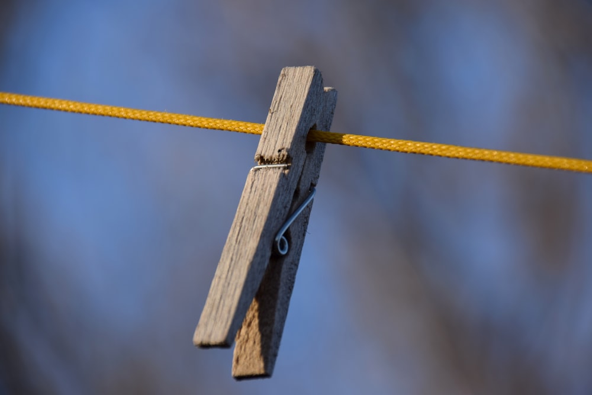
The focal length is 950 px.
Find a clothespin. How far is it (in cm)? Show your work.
Position in the image: (269, 227)
Edge pixels: (234, 376), (309, 66)
Apparent size = sqrt((309 - 234)**2 + (376 - 66)**2) = 319 px
True size ~ 8.2 cm
Depth = focal length * true size / apparent size = 950 * 8.2 / 319 = 24.4 cm
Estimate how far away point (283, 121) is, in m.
0.258
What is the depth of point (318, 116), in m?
0.267
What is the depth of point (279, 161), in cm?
25.2
